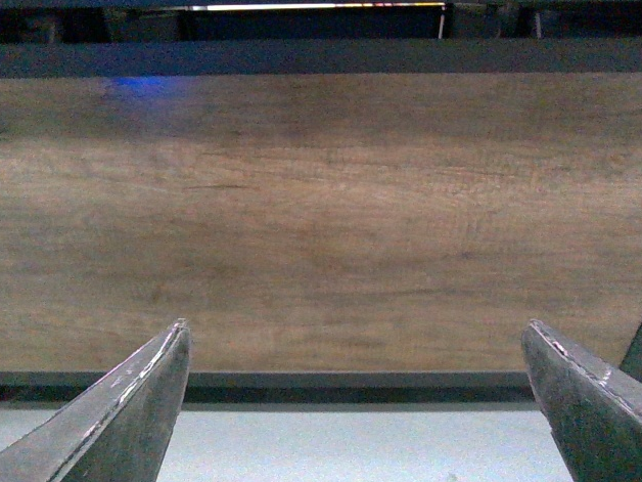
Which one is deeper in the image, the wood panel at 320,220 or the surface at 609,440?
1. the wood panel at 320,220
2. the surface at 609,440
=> 1. the wood panel at 320,220
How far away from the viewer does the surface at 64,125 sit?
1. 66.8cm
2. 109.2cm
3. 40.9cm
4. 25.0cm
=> 3. 40.9cm
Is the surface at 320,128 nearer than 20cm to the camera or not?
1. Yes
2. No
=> 2. No
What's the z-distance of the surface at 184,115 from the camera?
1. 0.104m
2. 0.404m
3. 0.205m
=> 2. 0.404m
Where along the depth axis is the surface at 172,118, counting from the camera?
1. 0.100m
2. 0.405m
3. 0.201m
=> 2. 0.405m
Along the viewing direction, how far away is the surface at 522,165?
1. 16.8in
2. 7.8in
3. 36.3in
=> 1. 16.8in
